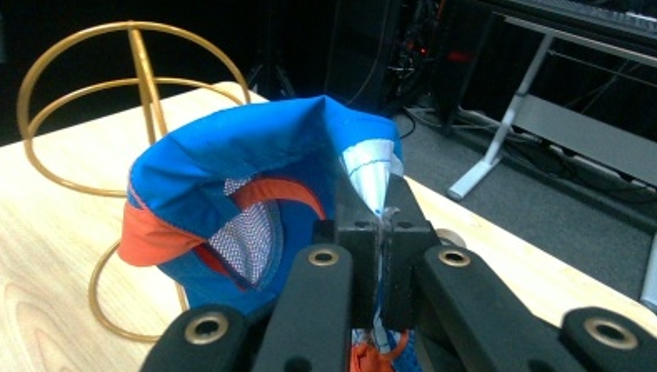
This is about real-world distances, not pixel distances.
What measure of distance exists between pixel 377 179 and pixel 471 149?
1.951 meters

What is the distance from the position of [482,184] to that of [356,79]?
2.469 ft

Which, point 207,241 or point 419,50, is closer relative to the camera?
point 207,241

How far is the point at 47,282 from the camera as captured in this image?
1.191 ft

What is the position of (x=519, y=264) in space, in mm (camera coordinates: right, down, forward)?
(248, 102, 468)

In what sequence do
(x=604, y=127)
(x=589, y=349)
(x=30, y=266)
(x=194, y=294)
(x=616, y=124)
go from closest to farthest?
(x=589, y=349)
(x=194, y=294)
(x=30, y=266)
(x=604, y=127)
(x=616, y=124)

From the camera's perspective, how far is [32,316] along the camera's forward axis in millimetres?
335

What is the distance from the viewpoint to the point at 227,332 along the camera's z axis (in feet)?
0.180

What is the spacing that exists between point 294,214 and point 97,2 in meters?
1.338

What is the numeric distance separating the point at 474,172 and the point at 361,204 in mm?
1719

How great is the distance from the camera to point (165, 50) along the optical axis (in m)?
1.360

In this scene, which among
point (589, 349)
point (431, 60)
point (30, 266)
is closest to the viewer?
point (589, 349)

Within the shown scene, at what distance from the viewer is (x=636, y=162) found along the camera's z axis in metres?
1.396

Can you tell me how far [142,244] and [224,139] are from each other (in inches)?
2.11

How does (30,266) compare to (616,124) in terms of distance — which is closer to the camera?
(30,266)

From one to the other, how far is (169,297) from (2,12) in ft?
3.736

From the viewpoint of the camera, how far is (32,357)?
308 millimetres

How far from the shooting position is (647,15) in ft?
4.046

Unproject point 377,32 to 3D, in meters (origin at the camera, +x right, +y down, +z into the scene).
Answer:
(0.196, -0.612, 1.437)

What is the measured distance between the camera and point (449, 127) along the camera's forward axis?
1742 millimetres

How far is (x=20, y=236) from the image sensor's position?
402 millimetres

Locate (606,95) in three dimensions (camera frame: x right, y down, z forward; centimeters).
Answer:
(122.1, -39.7, 157.0)

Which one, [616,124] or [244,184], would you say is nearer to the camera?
[244,184]
